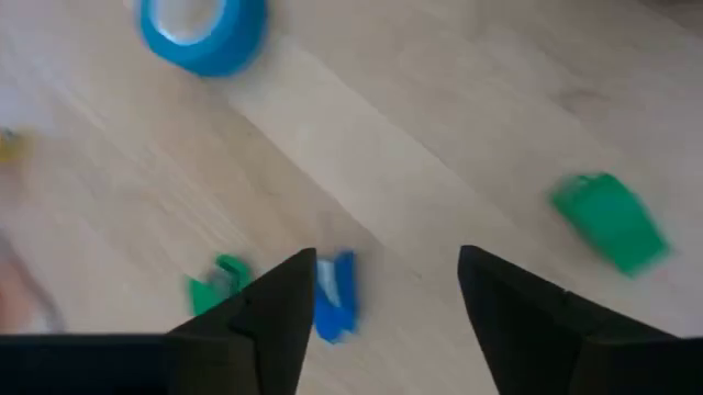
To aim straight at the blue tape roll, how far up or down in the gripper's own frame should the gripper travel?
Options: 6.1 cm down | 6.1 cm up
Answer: 6.1 cm up
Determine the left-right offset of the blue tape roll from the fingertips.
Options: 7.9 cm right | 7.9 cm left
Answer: 7.9 cm left
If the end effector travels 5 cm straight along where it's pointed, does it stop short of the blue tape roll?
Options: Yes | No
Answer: Yes
